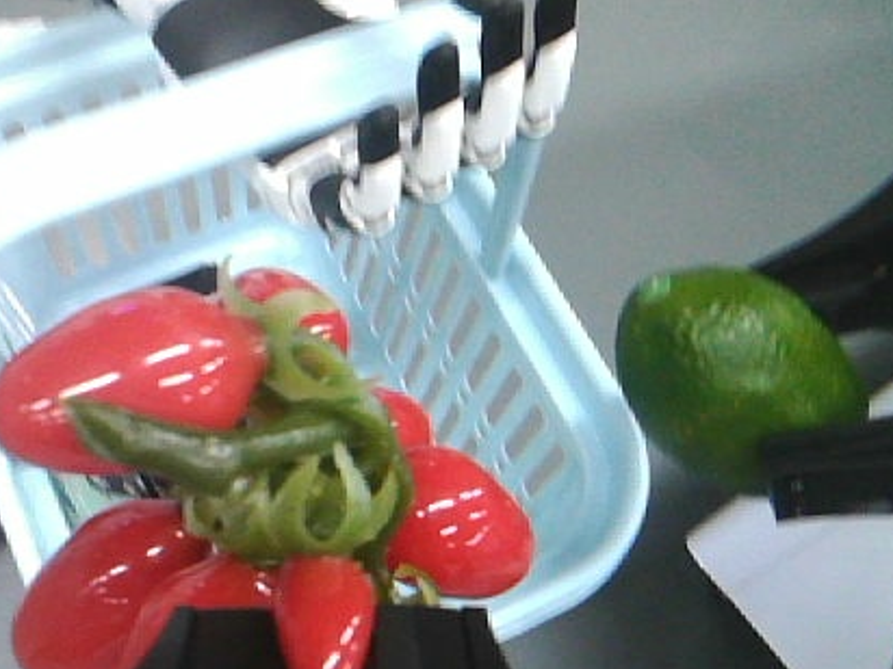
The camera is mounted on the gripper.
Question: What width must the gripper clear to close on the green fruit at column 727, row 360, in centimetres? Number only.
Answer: 6

